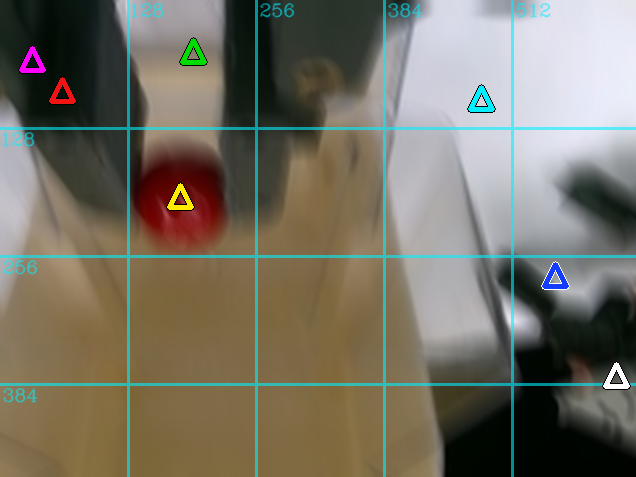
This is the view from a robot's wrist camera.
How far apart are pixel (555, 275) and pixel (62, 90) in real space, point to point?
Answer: Approximately 43.3cm.
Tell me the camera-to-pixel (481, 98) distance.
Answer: About 29.3cm.
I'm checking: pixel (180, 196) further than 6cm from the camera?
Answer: Yep.
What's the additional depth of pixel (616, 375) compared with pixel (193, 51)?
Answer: Pixel (616, 375) is farther by 6.4cm.
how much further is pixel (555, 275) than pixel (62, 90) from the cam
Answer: It's 38.0cm farther away.
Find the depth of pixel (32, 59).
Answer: The camera is 6.7cm from pixel (32, 59).
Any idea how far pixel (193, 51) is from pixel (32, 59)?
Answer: It's about 19.6cm.
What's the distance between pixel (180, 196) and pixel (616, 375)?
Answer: 29.0cm
